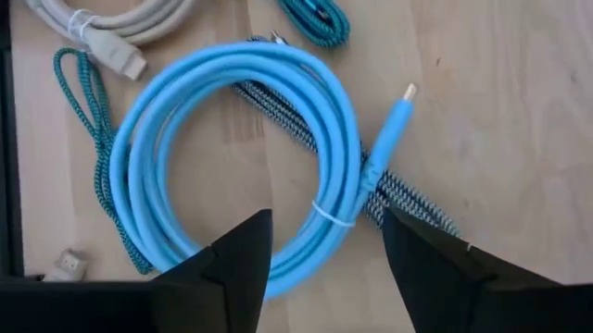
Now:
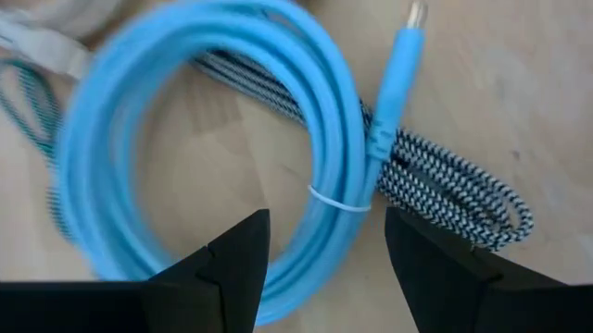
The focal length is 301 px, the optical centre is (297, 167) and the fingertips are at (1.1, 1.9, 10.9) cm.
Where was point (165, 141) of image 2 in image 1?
[198, 145]
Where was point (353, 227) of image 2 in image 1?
[340, 237]
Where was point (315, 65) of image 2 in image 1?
[331, 110]
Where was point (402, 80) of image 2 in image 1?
[393, 136]
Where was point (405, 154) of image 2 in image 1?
[386, 189]
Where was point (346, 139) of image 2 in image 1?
[346, 171]
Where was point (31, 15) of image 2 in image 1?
[103, 21]
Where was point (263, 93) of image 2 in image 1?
[285, 120]
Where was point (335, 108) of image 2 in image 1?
[342, 147]
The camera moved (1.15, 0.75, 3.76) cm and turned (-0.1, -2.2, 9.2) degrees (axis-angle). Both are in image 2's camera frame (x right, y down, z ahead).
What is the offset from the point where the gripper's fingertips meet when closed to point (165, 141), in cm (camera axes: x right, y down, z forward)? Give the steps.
Same point in image 1: (198, 145)
Lens distortion: small
With the camera's turn undone = (198, 145) rotated by (0.1, 2.2, -9.2) degrees = (208, 160)
Parallax in x = 208 - 165 = 43 px
Pixels from centre = 208 - 297 = -89 px
Depth = (focal length × move right - pixels from centre × move ahead) / parallax = (301 × 1.15 - (-89) × 3.76) / 43 = (346.15 - (-334.64)) / 43 = 680.79 / 43 = 15.8 cm
Right of the camera = (x - centre x) × depth / focal length = (165 - 297) × 15.8 / 301 = -6.9 cm
Down from the camera = (y - centre y) × depth / focal length = (141 - 167) × 15.8 / 301 = -1.4 cm
Offset = (right, down, depth) - fingertips = (-6.9, -1.4, 15.8) - (1.1, 1.9, 10.9) = (-8.0, -3.3, 4.9) cm
Is that point where the fingertips would close? no
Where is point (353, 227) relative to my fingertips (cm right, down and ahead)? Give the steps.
Same point in image 1: (340, 237)
Lens distortion: small
With the camera's turn undone = (340, 237) rotated by (0.1, 2.2, -9.2) degrees = (362, 228)
Parallax in x = 362 - 353 = 9 px, too small to triangulate
Depth by eye ≈ 11.1 cm
Right of the camera = (x - centre x) × depth / focal length = (353 - 297) × 11.1 / 301 = 2.1 cm
Down from the camera = (y - centre y) × depth / focal length = (227 - 167) × 11.1 / 301 = 2.2 cm
Offset = (right, down, depth) - fingertips = (2.1, 2.2, 11.1) - (1.1, 1.9, 10.9) = (1.0, 0.3, 0.2) cm
Is that point where the fingertips would close? yes
